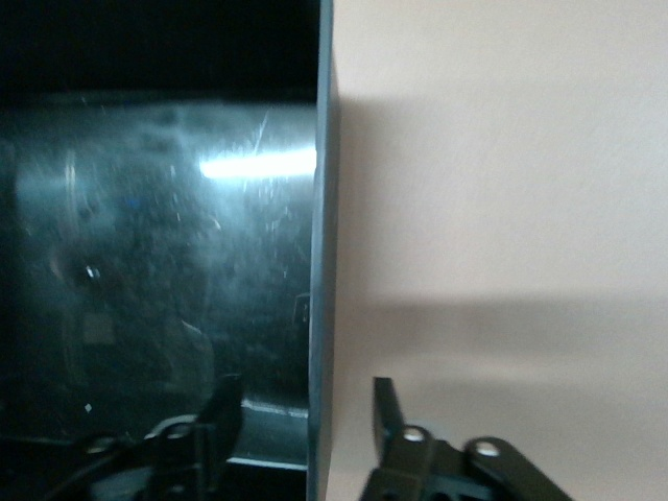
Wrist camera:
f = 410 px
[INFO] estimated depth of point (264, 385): 241 millimeters
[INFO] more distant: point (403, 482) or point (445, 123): point (445, 123)
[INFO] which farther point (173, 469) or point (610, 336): point (610, 336)
